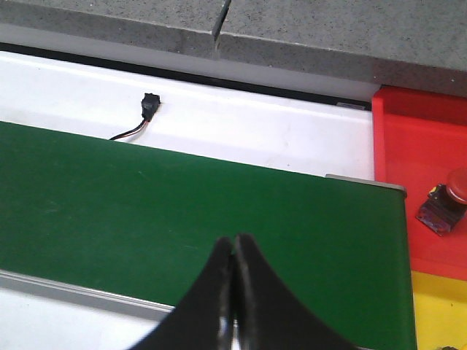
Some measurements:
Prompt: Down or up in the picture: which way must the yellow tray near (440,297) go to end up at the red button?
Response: up

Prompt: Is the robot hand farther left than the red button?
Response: Yep.

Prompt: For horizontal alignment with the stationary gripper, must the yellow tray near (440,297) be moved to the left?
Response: Yep.

